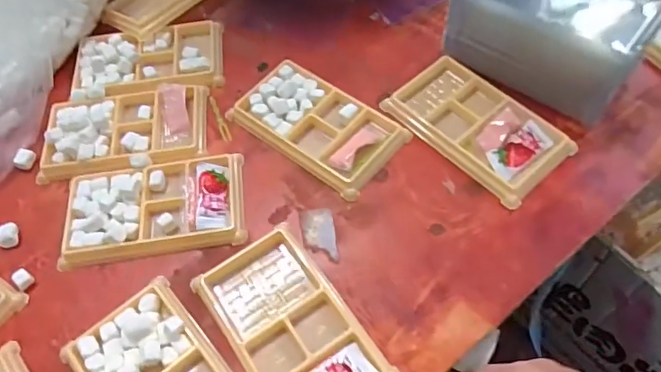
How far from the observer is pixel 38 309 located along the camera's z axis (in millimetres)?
379

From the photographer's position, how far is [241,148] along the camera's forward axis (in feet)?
1.45

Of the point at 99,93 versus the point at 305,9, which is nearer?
the point at 99,93

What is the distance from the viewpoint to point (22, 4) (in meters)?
0.47

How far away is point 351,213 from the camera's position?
0.40 meters

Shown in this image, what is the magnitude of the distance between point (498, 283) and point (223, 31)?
34.1 centimetres

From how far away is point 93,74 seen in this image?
1.588ft

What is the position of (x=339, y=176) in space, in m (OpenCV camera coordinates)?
(0.007, -0.007, 0.411)

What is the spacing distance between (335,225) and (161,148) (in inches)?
6.38

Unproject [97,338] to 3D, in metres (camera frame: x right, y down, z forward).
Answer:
(-0.153, 0.100, 0.351)

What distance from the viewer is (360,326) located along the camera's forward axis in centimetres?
34.6

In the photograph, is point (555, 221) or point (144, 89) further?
point (144, 89)

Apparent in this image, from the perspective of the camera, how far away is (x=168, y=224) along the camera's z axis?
39.6 centimetres

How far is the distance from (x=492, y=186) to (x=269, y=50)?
245 mm

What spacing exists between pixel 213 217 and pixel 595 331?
1.499 ft

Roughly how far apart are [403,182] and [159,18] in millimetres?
286

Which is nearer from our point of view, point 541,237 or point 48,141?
point 541,237

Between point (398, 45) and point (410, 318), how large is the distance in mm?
255

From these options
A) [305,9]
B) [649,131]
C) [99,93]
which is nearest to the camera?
[649,131]

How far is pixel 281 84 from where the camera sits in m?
0.46

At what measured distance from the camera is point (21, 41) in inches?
18.27

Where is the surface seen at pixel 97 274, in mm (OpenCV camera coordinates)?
(-166, 63, 381)

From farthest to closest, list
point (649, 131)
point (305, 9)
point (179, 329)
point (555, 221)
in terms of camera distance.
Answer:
1. point (305, 9)
2. point (649, 131)
3. point (555, 221)
4. point (179, 329)
